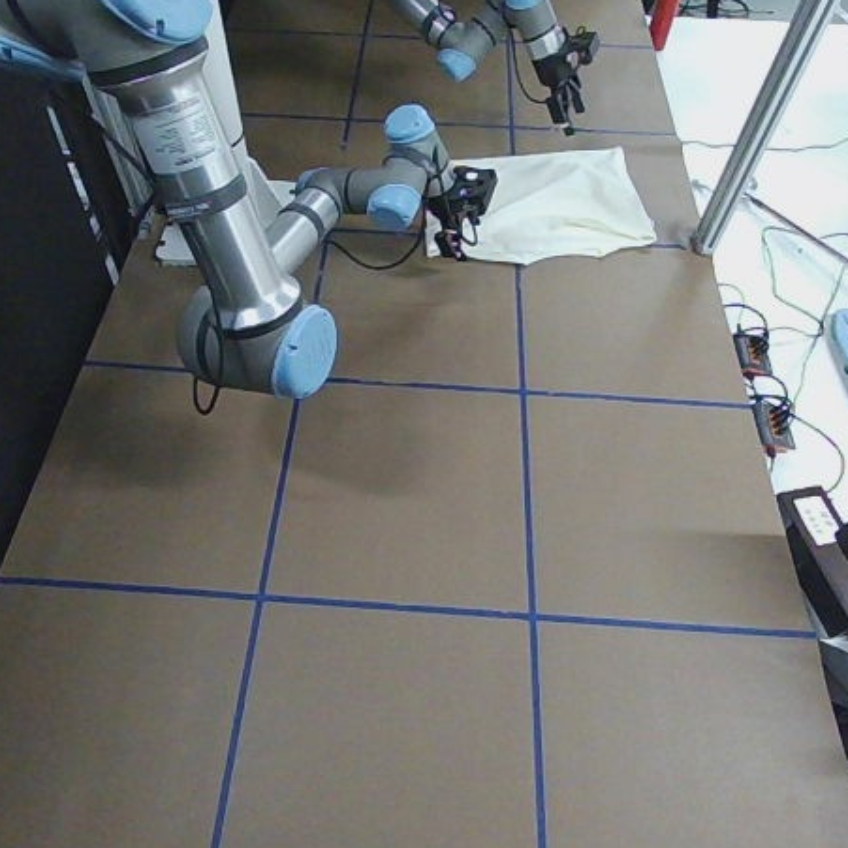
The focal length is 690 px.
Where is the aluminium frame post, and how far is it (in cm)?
(762, 125), 118.9 cm
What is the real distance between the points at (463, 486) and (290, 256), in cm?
45.3
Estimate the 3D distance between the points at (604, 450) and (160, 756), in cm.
80.7
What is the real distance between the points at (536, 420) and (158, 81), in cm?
80.3
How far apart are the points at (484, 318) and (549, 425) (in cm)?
26.6
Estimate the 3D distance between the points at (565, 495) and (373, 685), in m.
0.421
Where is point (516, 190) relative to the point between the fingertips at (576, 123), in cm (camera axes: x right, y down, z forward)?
-13.4, 15.1, -0.4
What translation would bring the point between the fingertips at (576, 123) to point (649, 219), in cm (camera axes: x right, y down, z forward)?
14.1, 22.8, -5.9
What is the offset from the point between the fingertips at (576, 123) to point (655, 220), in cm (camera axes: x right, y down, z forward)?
15.7, 22.9, -4.8
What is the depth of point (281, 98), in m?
1.764
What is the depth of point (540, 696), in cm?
94.3
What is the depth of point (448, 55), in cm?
146.1
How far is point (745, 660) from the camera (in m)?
0.972
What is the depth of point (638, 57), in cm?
188.2
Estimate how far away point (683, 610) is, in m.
1.011
